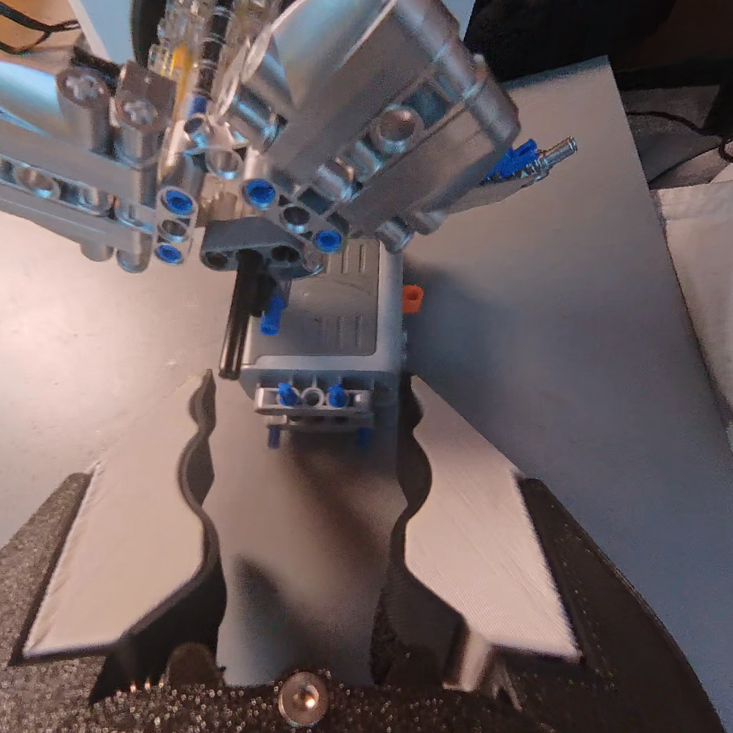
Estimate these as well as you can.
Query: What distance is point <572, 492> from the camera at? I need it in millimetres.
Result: around 153 mm
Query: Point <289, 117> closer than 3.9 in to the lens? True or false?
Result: true
